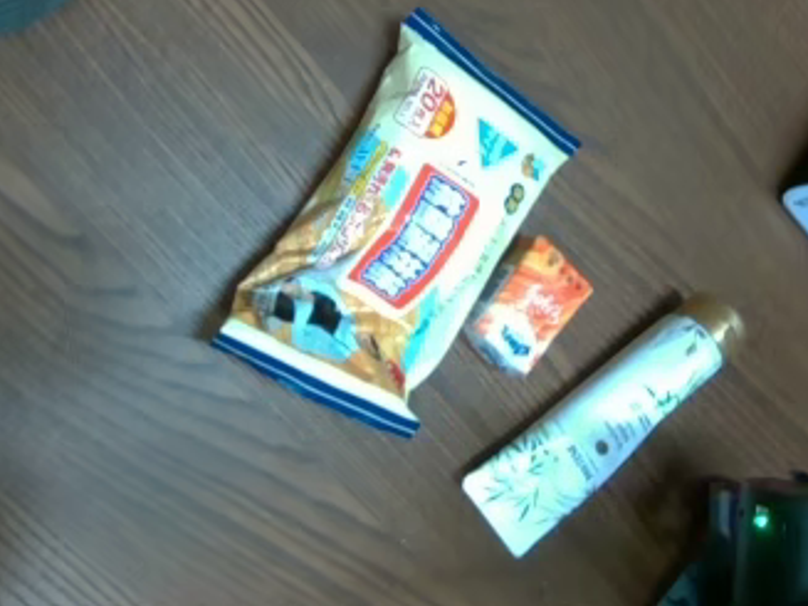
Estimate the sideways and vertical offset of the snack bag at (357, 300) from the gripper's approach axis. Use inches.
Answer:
It's 0.6in left and 6.1in down.
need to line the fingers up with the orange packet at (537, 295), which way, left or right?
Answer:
Pretty sure it's right.
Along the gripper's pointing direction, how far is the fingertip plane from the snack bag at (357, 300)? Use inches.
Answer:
Roughly 13.1in.
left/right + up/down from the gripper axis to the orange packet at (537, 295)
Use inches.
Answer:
Move 3.7in right and 6.6in down.
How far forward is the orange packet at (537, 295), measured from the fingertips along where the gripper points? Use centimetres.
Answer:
36.5cm or so.
